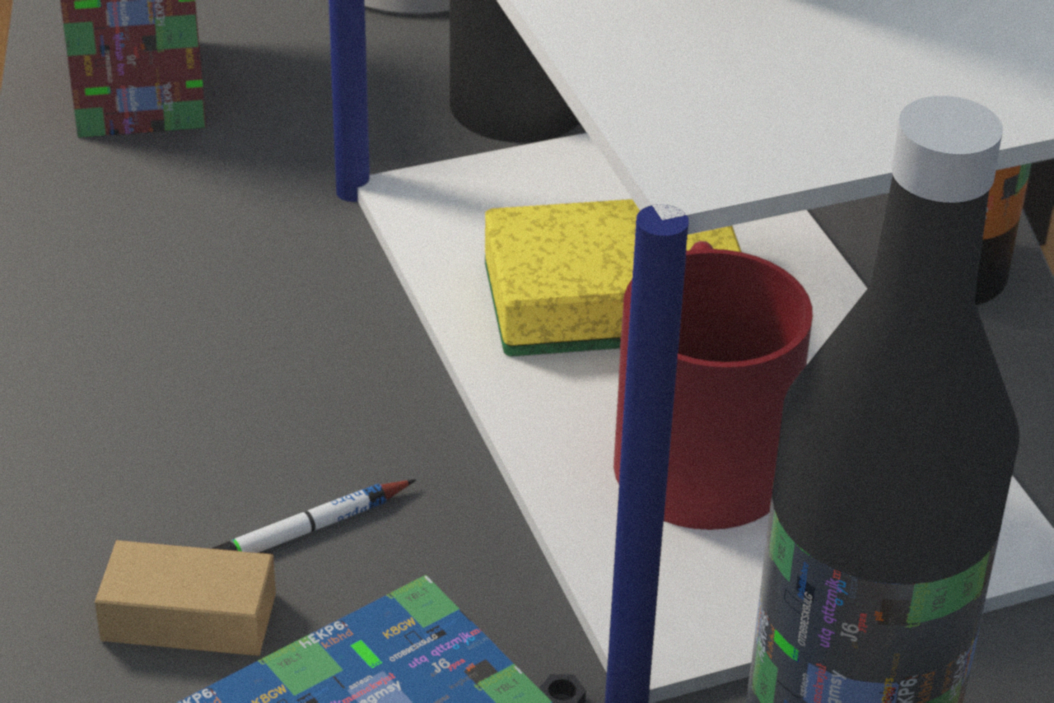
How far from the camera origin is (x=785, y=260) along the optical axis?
3.573ft

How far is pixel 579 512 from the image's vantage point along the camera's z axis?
3.124 feet

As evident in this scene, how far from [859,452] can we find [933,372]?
3.5 cm

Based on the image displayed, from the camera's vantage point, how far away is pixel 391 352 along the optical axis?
3.421 ft

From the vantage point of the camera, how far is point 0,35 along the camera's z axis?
8.814 ft

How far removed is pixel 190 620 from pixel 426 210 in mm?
297

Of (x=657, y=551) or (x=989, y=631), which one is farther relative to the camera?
(x=989, y=631)

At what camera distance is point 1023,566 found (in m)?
0.93

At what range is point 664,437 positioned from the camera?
781mm

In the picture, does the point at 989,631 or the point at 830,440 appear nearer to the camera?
the point at 830,440

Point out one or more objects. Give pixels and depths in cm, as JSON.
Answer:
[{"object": "box", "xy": [186, 598], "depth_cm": 88.9}, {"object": "mug", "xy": [727, 395], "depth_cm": 89.9}]

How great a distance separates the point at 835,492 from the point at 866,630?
57 millimetres

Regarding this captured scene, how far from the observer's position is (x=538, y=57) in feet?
2.67

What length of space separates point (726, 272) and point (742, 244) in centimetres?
14.9

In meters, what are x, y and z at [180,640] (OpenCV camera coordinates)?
(-0.137, 0.114, 0.896)

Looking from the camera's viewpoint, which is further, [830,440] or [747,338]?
[747,338]

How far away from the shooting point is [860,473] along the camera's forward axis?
0.70 m

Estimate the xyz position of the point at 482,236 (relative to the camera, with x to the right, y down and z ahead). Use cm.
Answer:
(-2.1, -5.6, 109.8)
